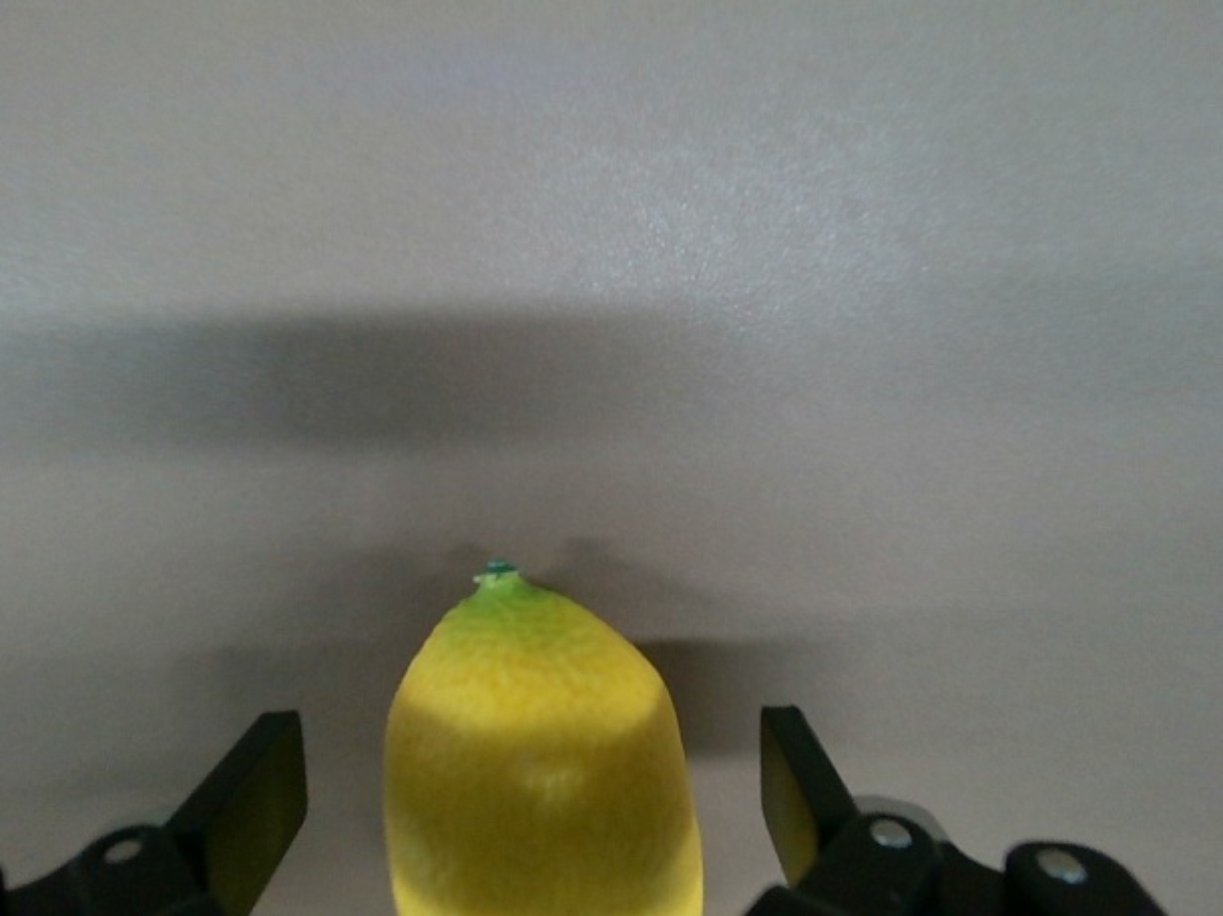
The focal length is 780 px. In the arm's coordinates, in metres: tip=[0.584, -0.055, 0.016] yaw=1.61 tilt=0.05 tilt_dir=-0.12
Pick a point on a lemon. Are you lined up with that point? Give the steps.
Lemon: at (541, 756)
Going straight down, the gripper lands at: (534, 720)
Gap right in the image ≈ 0.003 m
Gap up in the image ≈ 0.011 m, ignoring height (the point only appears below the landing spot because of the viewpoint)
Image right, in the arm's axes = (cos(yaw), sin(yaw)) = (cos(1.61), sin(1.61)) = (-0.039, 0.999)
Image up, in the arm's axes = (-sin(yaw), cos(yaw)) = (-0.999, -0.039)
Move = gap right * image right + gap up * image up = 0.003 * (-0.039, 0.999) + 0.011 * (-0.999, -0.039) = (-0.011, 0.003) m
Goal = tip + move = (0.584, -0.055) + (-0.011, 0.003) = (0.573, -0.052) m
Length of the move = sqrt((-0.011)^2 + 0.003^2) = 0.011 m
Lined up (within 0.02 m)? 0.011 < 0.02, so yes
